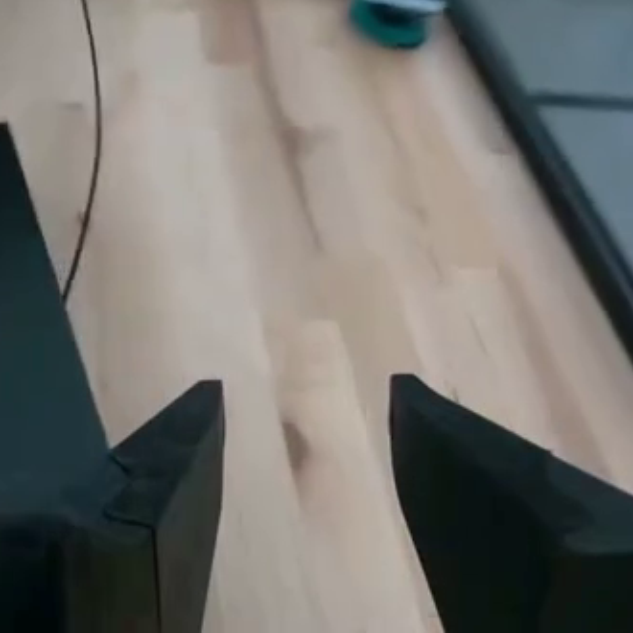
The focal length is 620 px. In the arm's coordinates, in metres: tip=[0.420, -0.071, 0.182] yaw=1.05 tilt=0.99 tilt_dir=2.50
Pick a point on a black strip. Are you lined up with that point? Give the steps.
Black strip: pixel (23, 401)
Where the gripper would land if it went straight down: (194, 588)
Error right in the image ≈ -0.076 m
Error up in the image ≈ 0.059 m
Image right, in the arm's axes = (cos(yaw), sin(yaw)) = (cos(1.05), sin(1.05)) = (0.498, 0.867)
Image up, in the arm's axes = (-sin(yaw), cos(yaw)) = (-0.867, 0.498)
Move = error right × image right + error up × image up = -0.076 × (0.498, 0.867) + 0.059 × (-0.867, 0.498) = (-0.089, -0.037) m
New position = tip + move = (0.420, -0.071) + (-0.089, -0.037) = (0.331, -0.108) m
Distance to move = √((-0.089)² + (-0.037)²) = 0.096 m
Lined up (within 0.02 m)? 0.096 ≥ 0.02, so no
